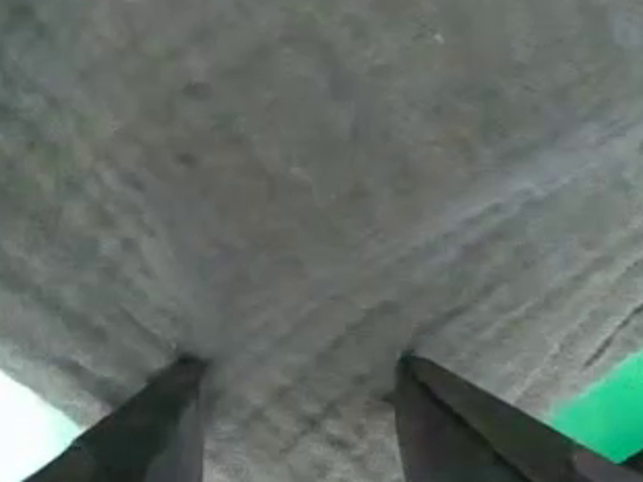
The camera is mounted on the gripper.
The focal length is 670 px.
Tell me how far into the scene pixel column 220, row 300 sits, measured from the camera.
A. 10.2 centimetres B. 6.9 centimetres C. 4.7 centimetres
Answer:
A.
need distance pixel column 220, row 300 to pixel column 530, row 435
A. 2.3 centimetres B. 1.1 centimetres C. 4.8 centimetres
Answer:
C.
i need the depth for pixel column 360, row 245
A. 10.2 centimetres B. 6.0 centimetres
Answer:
A.
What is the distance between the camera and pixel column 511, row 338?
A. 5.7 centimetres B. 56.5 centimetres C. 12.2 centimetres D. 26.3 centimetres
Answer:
C.
